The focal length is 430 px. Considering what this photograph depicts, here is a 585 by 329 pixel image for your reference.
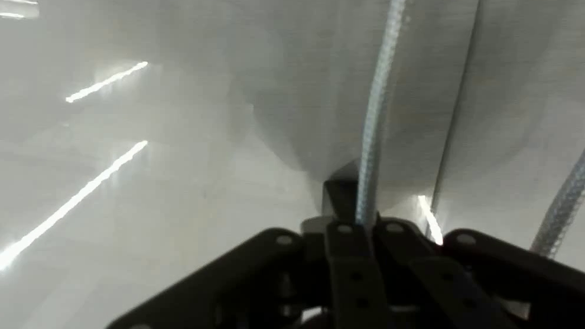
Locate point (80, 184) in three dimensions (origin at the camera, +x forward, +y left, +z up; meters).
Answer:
(0.188, 0.095, -0.009)

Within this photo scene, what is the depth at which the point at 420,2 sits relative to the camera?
145mm

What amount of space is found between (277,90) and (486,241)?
0.281ft

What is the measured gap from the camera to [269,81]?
16.1 centimetres

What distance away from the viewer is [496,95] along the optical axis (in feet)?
0.514

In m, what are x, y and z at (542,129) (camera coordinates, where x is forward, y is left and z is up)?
(0.160, -0.089, 0.013)

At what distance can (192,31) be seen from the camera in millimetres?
156

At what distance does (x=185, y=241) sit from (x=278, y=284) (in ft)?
0.294

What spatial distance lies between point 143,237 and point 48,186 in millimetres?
49

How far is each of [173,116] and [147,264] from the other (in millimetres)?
79

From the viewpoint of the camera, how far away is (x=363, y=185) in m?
0.155

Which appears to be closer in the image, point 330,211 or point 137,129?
point 330,211

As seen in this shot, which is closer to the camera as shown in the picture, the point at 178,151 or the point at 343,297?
the point at 343,297

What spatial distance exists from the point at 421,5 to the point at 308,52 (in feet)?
0.132

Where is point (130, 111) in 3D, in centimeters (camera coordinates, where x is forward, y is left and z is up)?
(17.2, 6.6, 2.1)

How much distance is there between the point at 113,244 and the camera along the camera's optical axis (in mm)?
201

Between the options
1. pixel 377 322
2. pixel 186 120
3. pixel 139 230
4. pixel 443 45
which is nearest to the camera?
pixel 377 322

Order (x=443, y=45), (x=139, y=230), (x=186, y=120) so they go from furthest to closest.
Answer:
(x=139, y=230) → (x=186, y=120) → (x=443, y=45)

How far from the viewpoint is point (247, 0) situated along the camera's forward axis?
149 millimetres

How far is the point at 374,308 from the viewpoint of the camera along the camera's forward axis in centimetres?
8.8

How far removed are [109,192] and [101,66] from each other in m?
0.057

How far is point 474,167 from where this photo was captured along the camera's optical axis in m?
0.169

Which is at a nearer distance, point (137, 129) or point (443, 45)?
point (443, 45)
